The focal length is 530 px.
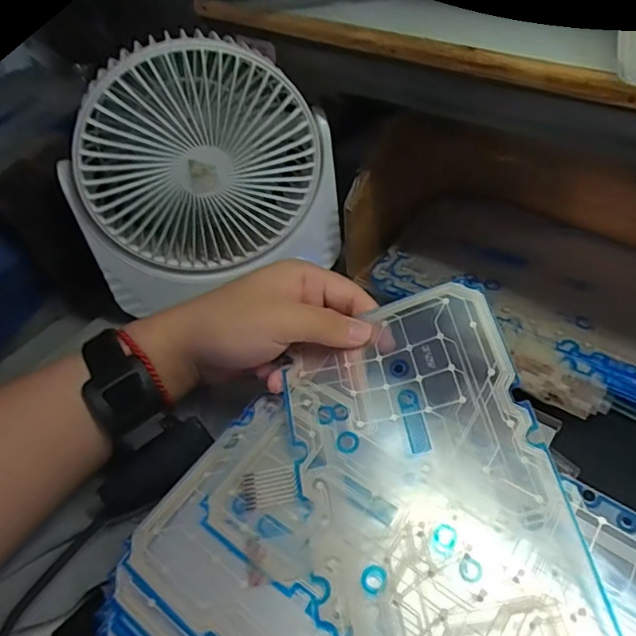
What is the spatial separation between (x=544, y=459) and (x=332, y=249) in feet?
0.828

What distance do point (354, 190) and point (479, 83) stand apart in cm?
13.3

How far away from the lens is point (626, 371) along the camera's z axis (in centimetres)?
33.5

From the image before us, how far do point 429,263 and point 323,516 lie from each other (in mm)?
229

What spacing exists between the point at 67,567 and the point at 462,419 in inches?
9.47

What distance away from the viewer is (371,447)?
0.285 meters

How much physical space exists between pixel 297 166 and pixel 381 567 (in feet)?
0.941

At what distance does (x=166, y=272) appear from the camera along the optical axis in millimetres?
418

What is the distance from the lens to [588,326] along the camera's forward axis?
364mm

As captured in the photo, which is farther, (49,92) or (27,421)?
(49,92)

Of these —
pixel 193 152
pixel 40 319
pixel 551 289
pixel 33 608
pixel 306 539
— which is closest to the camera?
pixel 306 539

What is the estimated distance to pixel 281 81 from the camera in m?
0.343

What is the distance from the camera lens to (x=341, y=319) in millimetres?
314

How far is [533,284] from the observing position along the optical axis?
40.1cm

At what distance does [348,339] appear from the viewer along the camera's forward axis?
1.039 ft

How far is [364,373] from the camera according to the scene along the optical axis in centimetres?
31.0

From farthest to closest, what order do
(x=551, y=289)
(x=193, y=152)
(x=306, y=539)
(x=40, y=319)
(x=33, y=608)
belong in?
1. (x=40, y=319)
2. (x=551, y=289)
3. (x=193, y=152)
4. (x=33, y=608)
5. (x=306, y=539)

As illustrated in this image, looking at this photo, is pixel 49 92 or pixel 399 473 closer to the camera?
pixel 399 473

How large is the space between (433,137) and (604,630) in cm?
34.5

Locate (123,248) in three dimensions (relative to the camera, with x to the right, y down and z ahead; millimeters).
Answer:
(-144, -52, 393)

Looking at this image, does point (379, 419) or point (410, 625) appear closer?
point (410, 625)

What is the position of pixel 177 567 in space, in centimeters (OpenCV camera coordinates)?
(-7.1, 12.6, 26.7)

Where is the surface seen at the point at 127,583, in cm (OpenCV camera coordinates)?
(-9.6, 13.4, 26.5)
